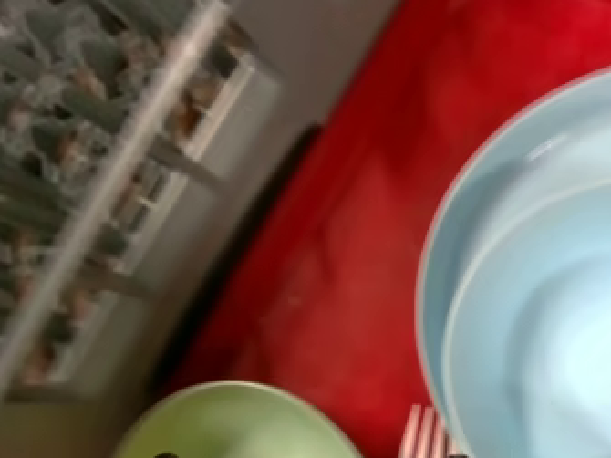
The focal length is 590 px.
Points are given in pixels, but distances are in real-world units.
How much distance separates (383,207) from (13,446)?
0.178m

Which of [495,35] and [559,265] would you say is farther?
[495,35]

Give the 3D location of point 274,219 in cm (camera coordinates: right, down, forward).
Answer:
(-1.4, -0.4, 27.0)

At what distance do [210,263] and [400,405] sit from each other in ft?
0.332

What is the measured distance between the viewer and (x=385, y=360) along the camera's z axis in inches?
9.85

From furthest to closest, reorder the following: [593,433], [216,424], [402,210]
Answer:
[402,210], [216,424], [593,433]

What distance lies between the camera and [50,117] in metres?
0.336

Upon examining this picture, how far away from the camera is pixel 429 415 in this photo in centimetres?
23.2

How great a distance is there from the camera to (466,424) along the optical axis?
0.221m

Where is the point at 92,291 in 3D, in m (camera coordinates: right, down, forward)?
(-0.079, 0.023, 0.220)

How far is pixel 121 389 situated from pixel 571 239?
19.6cm

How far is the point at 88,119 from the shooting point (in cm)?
32.6

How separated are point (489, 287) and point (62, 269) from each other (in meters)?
0.159

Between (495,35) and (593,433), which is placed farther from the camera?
(495,35)

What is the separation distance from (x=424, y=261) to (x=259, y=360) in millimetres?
92

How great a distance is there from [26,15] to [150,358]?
23.4cm

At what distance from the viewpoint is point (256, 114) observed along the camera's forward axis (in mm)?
238

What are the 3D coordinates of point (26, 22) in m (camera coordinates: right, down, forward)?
(-0.167, -0.123, 0.361)

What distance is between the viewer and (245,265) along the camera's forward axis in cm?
27.1

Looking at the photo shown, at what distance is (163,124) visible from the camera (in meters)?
0.210

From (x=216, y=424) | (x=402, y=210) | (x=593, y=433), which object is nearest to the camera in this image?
(x=593, y=433)

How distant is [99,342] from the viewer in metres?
0.232

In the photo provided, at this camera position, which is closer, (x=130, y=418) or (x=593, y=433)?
(x=593, y=433)
